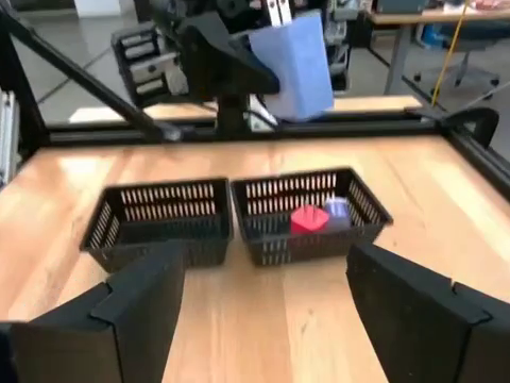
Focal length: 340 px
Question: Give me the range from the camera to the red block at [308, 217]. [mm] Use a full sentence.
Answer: In camera coordinates, the red block at [308, 217] has a depth of 362 millimeters.

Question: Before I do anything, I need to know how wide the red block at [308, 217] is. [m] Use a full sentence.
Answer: The span of the red block at [308, 217] from edge to edge is 0.037 meters.

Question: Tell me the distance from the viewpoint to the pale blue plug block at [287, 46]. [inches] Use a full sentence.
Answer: The estimated depth of the pale blue plug block at [287, 46] from the camera is 7.4 inches.

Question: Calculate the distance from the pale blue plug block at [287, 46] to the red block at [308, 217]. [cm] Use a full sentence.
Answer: The straight-line distance between the pale blue plug block at [287, 46] and the red block at [308, 217] is 21.1 centimeters.

